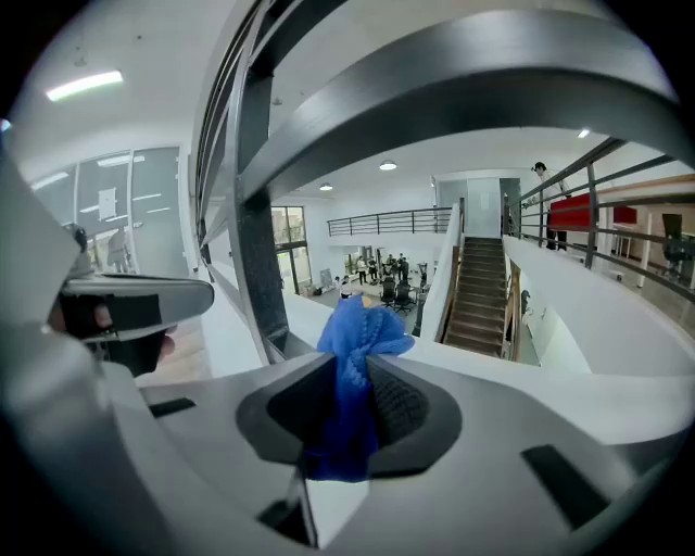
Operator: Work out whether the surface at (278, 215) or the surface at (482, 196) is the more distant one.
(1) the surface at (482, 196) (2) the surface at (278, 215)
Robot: (2)
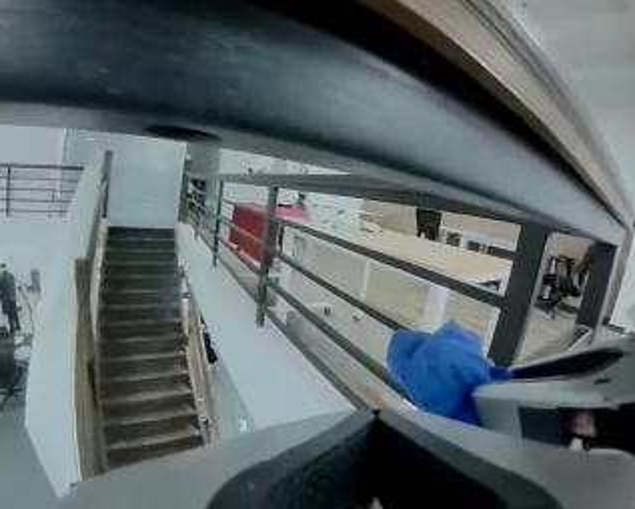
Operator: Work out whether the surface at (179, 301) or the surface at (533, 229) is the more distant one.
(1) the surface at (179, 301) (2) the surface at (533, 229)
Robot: (1)
